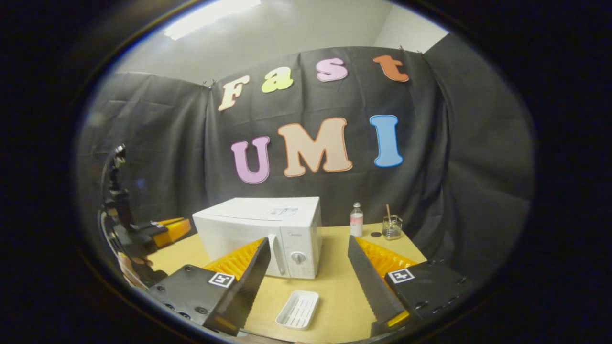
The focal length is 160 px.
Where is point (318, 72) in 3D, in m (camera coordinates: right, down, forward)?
(0.072, -0.710, 0.732)

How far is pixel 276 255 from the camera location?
0.36 m

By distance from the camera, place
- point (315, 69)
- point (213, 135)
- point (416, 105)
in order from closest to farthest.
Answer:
1. point (416, 105)
2. point (315, 69)
3. point (213, 135)

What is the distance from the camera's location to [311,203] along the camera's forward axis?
1.769 feet

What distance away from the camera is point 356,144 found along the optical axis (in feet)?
2.39

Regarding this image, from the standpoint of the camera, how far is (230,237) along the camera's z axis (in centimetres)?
38.6

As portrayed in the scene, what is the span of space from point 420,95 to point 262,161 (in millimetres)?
1060

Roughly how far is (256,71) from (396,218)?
1.38 m

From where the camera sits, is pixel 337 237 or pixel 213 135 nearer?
pixel 337 237

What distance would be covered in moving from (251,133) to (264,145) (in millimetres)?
140

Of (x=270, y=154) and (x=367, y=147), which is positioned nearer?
(x=367, y=147)

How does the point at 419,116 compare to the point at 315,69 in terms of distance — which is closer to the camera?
the point at 419,116

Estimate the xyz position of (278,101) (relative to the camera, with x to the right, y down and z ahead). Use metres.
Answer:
(-0.165, -0.500, 0.802)

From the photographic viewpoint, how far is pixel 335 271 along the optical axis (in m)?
0.41

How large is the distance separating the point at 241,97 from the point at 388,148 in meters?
1.01

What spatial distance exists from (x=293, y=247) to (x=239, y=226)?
16.1 cm

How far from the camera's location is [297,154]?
797 millimetres

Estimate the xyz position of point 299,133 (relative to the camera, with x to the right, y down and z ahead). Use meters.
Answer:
(-0.041, -0.253, 0.782)

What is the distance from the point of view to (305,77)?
29.73 inches

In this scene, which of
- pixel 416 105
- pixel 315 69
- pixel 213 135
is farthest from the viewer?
pixel 213 135

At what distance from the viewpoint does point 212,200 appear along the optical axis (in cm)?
100.7

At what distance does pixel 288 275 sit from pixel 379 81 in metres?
1.11

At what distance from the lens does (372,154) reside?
717 mm
